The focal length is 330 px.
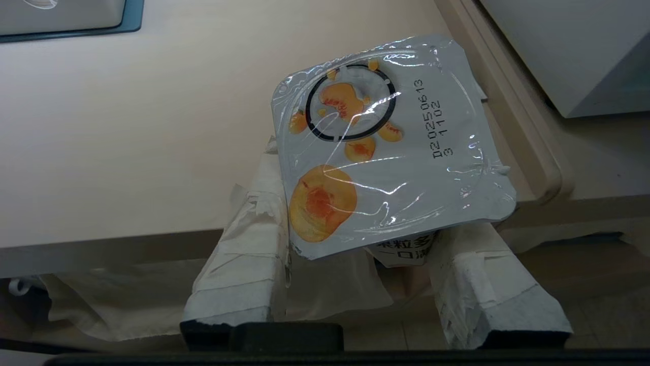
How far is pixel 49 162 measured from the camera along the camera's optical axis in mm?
315

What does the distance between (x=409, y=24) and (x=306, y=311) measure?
591mm

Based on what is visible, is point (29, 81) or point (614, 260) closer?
point (29, 81)

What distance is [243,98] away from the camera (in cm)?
37.2

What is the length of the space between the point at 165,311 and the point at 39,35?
0.542m

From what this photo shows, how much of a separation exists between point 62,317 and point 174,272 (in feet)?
0.841

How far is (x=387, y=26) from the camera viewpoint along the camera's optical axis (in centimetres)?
46.0

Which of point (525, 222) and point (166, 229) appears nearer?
point (166, 229)

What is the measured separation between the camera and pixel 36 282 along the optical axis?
0.613m

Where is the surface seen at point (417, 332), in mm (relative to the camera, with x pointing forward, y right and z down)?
(1092, 300, 497)

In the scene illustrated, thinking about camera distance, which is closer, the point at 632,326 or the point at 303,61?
the point at 303,61

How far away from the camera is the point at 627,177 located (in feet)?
1.139

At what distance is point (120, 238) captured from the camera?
28.2 centimetres

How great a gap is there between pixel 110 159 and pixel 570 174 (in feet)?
1.466

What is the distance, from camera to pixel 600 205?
0.343 m

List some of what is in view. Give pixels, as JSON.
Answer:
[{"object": "cup", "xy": [390, 162]}]

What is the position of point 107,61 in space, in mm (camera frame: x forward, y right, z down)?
(393, -266, -147)

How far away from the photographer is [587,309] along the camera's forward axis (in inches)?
45.58
